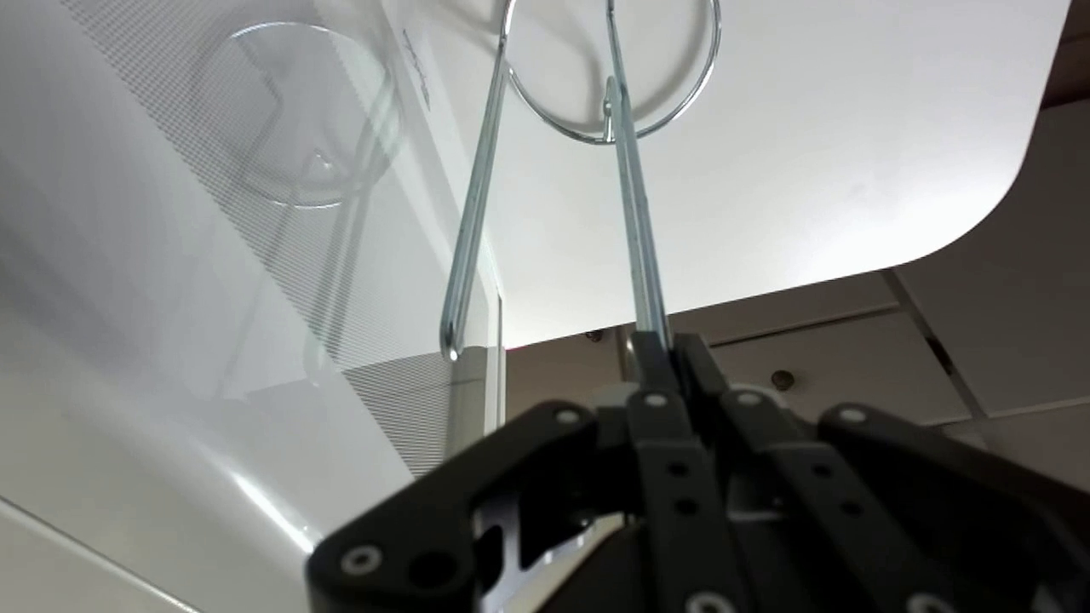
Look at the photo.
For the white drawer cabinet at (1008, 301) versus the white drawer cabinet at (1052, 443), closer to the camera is the white drawer cabinet at (1052, 443).
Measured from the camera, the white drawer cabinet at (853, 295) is 36 inches away.
